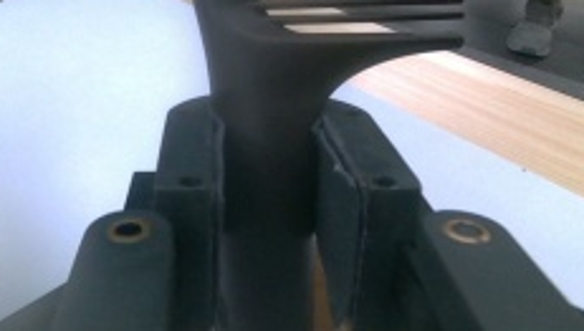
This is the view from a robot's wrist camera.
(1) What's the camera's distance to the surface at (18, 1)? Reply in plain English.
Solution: From the lens, the surface at (18, 1) is about 0.428 m away.
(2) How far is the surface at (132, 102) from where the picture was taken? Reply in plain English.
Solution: The surface at (132, 102) has a depth from the camera of 0.315 m.
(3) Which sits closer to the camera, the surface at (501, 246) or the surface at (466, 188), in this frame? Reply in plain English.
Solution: Between the surface at (501, 246) and the surface at (466, 188), the one closer to the camera is the surface at (501, 246).
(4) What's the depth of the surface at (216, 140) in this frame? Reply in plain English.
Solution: The camera sees the surface at (216, 140) at a depth of 0.086 m.
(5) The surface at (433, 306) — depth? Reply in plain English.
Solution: The range from the camera to the surface at (433, 306) is 0.069 m.
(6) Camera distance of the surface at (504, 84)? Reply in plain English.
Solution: The camera sees the surface at (504, 84) at a depth of 0.358 m.
